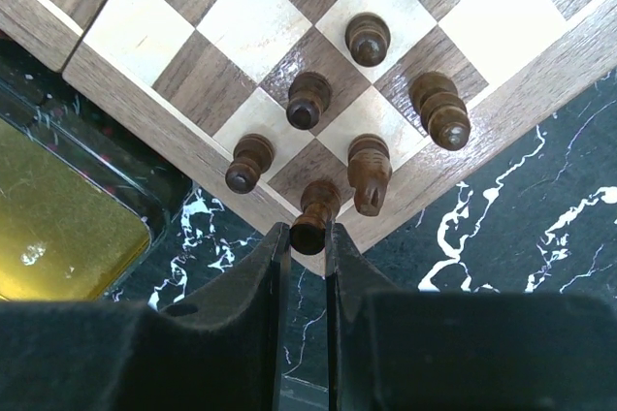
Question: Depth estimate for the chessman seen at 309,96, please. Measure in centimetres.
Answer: The camera is 13.8 centimetres from the chessman seen at 309,96.

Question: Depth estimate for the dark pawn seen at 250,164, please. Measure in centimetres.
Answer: The camera is 15.1 centimetres from the dark pawn seen at 250,164.

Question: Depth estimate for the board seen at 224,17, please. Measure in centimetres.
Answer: The camera is 14.8 centimetres from the board seen at 224,17.

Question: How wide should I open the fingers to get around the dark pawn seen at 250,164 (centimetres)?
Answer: Looks like 1.2 centimetres.

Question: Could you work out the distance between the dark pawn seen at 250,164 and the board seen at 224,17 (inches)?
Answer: Somewhere around 2.1 inches.

